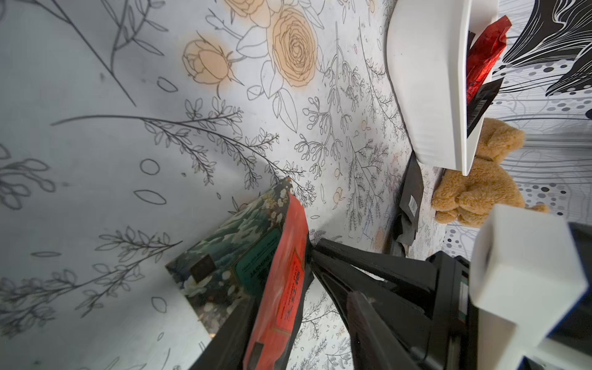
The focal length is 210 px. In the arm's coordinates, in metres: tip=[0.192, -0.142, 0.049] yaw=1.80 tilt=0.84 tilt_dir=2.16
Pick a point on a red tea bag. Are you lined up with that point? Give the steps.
Red tea bag: at (488, 48)
Spot straight below the gripper: (283, 292)
Gap right in the image ≈ 0.274 m
Gap up in the image ≈ 0.164 m
Image right, in the arm's axes = (cos(yaw), sin(yaw)) = (cos(1.80), sin(1.80)) = (-0.227, 0.974)
Image up, in the arm's axes = (-sin(yaw), cos(yaw)) = (-0.974, -0.227)
Move = gap right * image right + gap up * image up = 0.274 * (-0.227, 0.974) + 0.164 * (-0.974, -0.227) = (-0.222, 0.230) m
New position = tip + move = (0.192, -0.142) + (-0.222, 0.230) = (-0.030, 0.088) m
Distance to move = sqrt((-0.222)^2 + 0.230^2) = 0.320 m
Lined up (within 0.02 m)? 0.320 >= 0.02, so no
